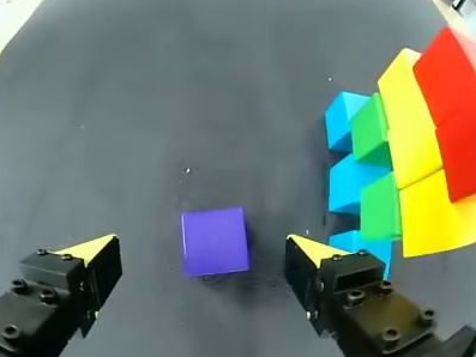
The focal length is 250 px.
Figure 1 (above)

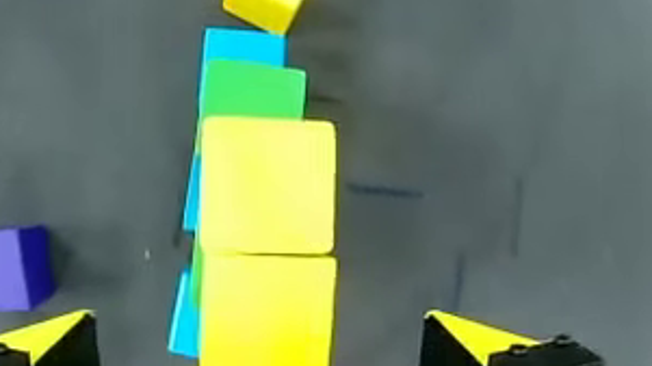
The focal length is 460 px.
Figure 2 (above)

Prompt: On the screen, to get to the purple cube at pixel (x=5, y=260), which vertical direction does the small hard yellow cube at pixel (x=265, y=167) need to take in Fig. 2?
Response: down

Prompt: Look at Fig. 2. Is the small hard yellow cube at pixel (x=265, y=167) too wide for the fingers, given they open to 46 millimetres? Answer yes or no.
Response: no

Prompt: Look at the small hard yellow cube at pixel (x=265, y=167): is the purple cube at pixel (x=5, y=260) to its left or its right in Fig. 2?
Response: left

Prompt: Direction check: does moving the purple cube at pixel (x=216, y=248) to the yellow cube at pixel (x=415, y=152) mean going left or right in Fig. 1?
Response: right

